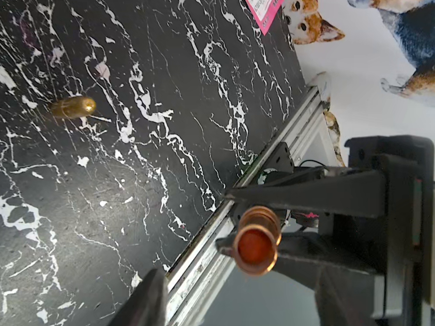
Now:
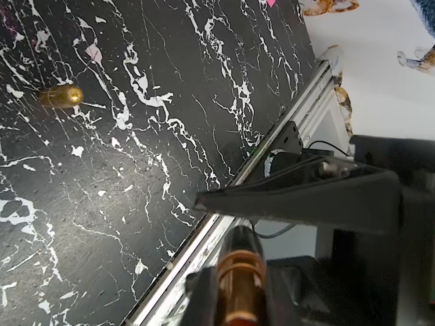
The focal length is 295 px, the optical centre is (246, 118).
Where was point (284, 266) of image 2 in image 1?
moved
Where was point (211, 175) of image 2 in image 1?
[207, 191]
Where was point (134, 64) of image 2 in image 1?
[139, 82]
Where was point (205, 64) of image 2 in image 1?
[203, 85]
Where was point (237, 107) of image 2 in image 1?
[232, 126]
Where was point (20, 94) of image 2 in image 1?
[34, 105]
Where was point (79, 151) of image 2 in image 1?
[84, 161]
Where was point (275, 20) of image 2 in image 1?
[268, 47]
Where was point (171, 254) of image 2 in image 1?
[167, 268]
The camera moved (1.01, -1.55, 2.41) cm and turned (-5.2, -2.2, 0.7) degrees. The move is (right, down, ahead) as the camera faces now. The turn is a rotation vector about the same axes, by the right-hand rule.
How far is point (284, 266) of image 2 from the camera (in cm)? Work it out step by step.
Match in image 1: it moved, so can't triangulate
Depth ≈ 15.3 cm
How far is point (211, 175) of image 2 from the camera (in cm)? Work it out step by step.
Match in image 1: (207, 191)
Lens distortion: small, but non-square pixels can throw off triangulation
Depth ≈ 43.9 cm
